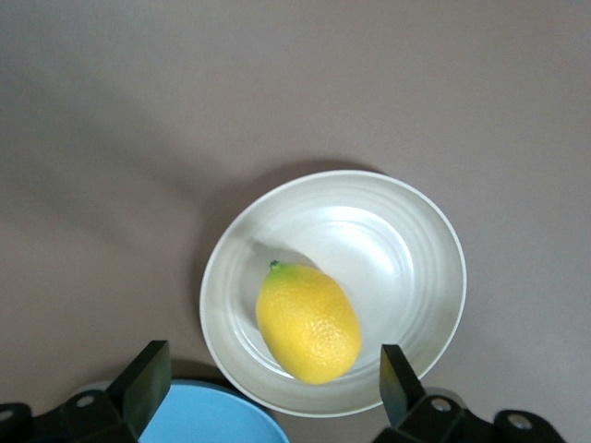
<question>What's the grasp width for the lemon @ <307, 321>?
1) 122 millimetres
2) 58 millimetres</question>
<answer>2</answer>
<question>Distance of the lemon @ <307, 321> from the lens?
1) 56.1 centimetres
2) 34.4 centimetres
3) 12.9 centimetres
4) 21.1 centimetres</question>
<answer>4</answer>
